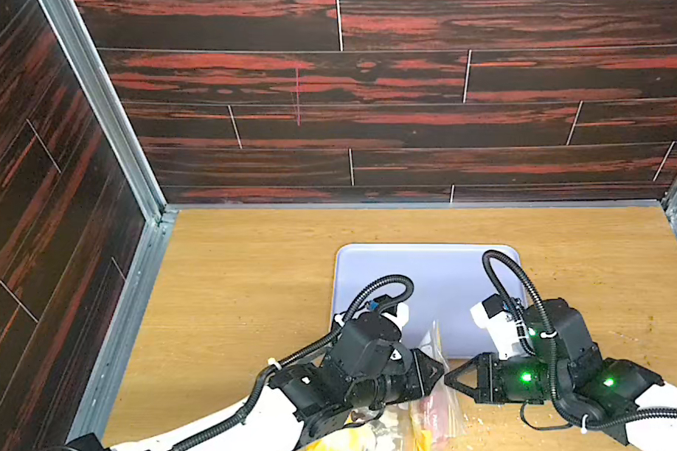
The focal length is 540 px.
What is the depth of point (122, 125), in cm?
105.6
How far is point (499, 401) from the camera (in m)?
0.69
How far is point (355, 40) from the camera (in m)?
0.92
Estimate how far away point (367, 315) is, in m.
0.64
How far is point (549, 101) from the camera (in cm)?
102.5
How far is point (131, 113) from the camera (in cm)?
106.9
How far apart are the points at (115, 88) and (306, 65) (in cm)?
37.1
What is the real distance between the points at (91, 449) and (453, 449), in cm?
58.1
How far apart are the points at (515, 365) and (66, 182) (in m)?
0.80
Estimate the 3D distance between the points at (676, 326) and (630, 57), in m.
0.50
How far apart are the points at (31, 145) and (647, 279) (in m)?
1.14
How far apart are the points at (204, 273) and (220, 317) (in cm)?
11.5
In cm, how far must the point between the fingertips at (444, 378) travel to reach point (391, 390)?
12.7
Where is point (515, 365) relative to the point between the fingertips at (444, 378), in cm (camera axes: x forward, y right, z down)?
-9.2, 8.3, -3.7
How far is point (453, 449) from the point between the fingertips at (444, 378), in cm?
16.4
